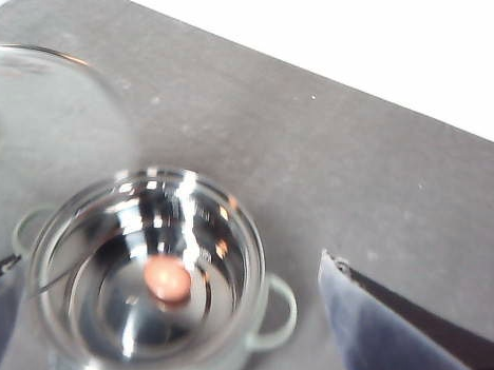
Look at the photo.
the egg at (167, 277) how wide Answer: The egg at (167, 277) measures 53 millimetres across.
